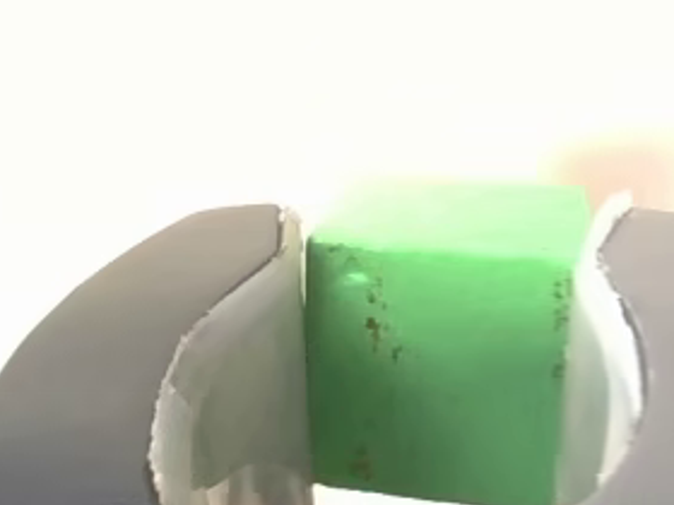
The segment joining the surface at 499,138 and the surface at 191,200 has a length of 10.2 centimetres.
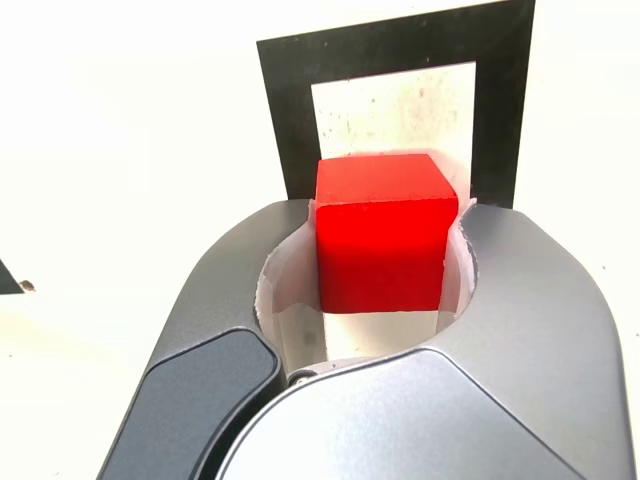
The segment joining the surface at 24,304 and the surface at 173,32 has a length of 18.9 centimetres.
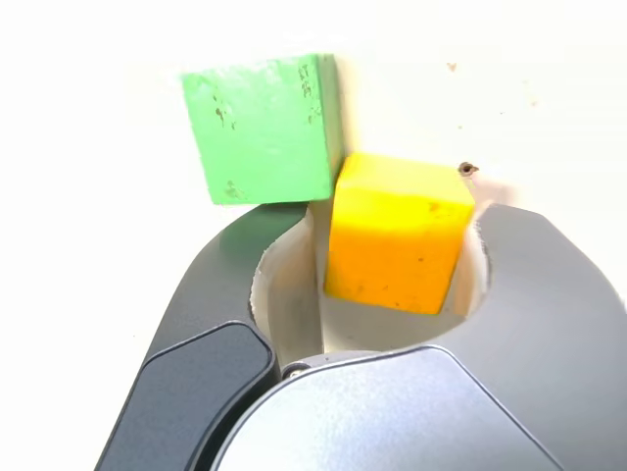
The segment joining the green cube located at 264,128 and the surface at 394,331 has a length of 11.3 centimetres.
